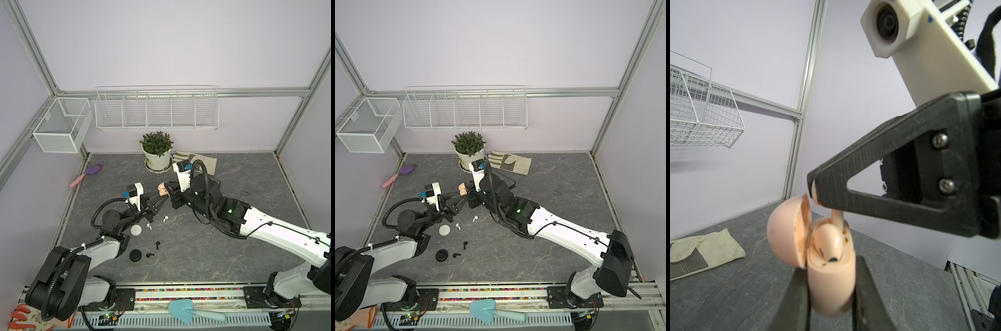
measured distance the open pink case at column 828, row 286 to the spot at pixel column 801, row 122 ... 86.3cm
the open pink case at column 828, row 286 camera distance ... 6.9cm
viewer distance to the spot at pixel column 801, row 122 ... 88.4cm
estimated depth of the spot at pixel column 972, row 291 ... 56.9cm
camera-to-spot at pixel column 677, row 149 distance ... 46.5cm
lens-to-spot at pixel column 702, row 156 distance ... 52.7cm
